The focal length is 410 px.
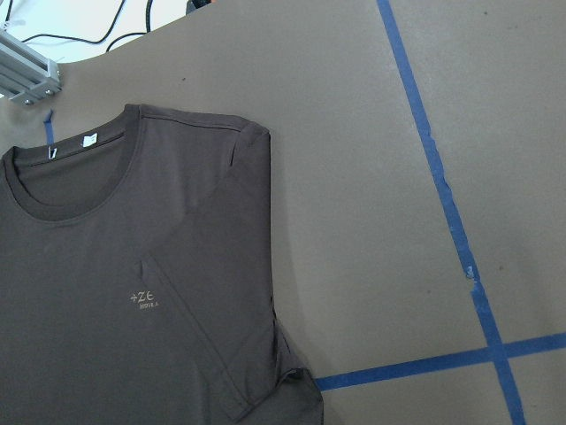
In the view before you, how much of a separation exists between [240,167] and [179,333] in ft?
0.536

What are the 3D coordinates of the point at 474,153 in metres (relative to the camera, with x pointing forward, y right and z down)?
(0.329, 0.153, -0.046)

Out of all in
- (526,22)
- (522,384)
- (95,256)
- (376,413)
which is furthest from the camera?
(95,256)

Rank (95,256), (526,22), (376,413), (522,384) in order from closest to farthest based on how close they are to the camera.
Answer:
(522,384)
(376,413)
(526,22)
(95,256)

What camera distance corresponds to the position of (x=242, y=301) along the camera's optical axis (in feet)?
1.180

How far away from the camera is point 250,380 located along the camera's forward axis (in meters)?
0.340

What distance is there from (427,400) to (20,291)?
426mm

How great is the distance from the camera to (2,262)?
468 mm

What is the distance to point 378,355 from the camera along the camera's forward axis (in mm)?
320

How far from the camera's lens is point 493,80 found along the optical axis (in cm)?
33.7

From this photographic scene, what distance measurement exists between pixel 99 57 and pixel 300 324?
0.391 meters

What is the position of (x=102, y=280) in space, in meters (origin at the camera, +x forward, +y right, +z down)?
(0.418, -0.186, 0.071)

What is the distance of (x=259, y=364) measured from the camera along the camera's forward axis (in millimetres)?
340

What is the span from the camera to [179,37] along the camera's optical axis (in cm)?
45.5

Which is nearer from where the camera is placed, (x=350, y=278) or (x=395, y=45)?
(x=350, y=278)

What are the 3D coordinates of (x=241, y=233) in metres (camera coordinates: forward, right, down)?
(0.375, -0.039, 0.020)

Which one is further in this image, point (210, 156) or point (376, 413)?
point (210, 156)

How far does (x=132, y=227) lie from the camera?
41.9 cm

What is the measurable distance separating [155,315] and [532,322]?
12.43 inches

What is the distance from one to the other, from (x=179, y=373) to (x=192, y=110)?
25.9 cm

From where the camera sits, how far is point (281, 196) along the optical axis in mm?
376

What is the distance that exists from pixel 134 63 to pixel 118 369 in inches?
12.99
